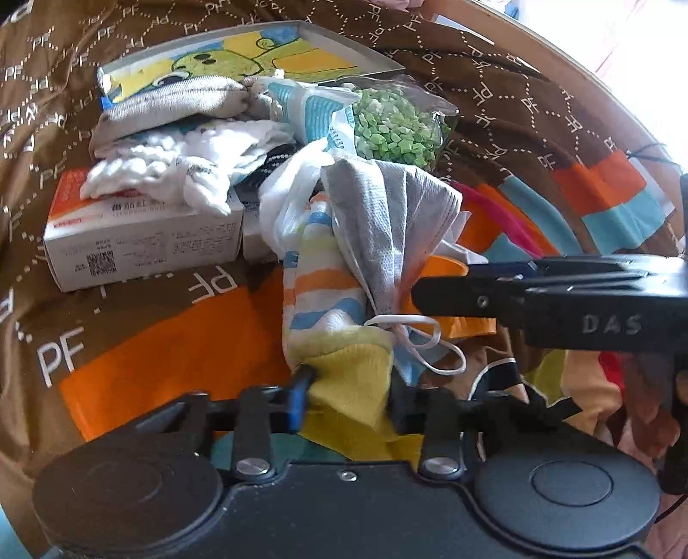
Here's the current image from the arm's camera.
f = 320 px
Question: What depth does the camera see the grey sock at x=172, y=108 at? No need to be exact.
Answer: 15 cm

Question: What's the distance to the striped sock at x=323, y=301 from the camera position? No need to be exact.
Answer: 16 cm

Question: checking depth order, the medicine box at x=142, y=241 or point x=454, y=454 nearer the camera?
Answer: point x=454, y=454

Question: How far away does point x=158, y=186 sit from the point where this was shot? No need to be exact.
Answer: 14 cm

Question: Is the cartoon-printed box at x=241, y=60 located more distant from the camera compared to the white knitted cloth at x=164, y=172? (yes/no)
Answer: yes

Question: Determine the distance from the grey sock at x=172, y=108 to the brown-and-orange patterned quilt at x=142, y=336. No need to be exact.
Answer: 13 cm

